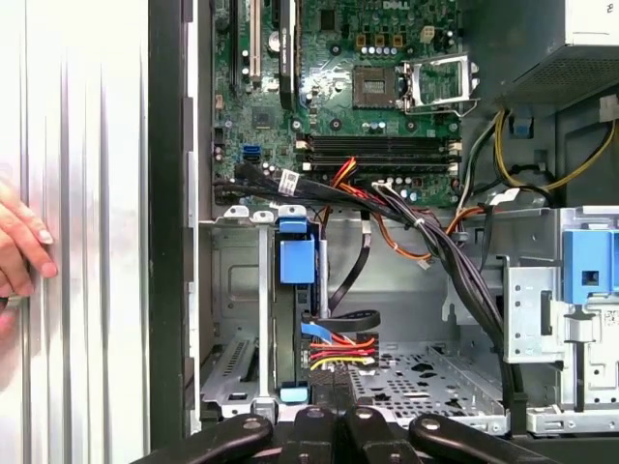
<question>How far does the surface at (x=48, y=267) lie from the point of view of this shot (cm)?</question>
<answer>Estimated at 37.5 centimetres.</answer>
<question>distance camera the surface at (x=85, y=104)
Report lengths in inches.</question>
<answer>Maybe 15.1 inches.</answer>
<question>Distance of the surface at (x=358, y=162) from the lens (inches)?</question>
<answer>Roughly 14.6 inches from the viewpoint.</answer>
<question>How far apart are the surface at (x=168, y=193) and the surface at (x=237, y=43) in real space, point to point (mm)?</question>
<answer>Around 221 millimetres.</answer>
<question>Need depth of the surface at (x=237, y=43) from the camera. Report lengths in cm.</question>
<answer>36.7 centimetres or so.</answer>
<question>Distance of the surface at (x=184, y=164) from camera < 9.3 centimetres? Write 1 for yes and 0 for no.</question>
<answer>0</answer>
